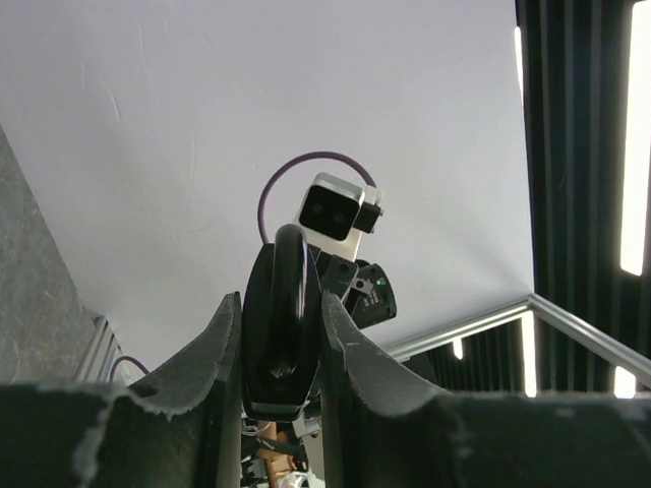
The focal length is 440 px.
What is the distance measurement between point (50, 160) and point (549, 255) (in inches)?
108.07

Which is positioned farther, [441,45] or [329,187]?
[441,45]

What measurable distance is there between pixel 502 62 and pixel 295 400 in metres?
0.92

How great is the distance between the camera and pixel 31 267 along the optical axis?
0.59 m

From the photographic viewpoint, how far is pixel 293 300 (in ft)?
0.37

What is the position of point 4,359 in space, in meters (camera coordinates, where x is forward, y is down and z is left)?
(0.472, 0.132, 0.368)

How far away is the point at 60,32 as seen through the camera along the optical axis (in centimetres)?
65.6

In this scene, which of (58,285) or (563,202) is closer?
(58,285)

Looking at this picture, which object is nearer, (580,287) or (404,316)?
(404,316)

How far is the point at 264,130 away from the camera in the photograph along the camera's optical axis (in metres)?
0.79

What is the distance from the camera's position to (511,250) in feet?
3.39

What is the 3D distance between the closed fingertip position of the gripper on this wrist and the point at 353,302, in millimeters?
217

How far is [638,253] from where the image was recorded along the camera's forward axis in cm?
215.3

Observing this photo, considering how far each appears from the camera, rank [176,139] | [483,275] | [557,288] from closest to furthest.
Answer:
[176,139] < [483,275] < [557,288]

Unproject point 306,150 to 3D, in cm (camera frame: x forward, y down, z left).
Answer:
(82.5, -17.4, 3.7)

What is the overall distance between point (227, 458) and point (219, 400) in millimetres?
18

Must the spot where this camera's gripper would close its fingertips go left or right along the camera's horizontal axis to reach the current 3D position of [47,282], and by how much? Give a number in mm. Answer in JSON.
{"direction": "left", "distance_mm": 408}

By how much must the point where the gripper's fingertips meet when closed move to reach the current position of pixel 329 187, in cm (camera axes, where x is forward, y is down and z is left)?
(19.5, -6.3, -1.6)

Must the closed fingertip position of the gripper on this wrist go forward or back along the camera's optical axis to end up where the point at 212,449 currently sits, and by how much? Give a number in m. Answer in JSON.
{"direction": "back", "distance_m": 0.082}

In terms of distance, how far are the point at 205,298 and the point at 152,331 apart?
12.9 cm

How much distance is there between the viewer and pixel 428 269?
99.1cm

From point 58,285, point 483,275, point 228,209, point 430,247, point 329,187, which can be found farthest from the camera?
point 483,275

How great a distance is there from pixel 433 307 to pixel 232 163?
0.56 m

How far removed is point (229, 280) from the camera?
2.847 ft

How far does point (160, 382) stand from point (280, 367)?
0.05 metres

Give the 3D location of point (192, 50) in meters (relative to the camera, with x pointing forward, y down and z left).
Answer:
(0.720, -0.324, 0.223)

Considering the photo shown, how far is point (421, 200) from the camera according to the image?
92.6 cm
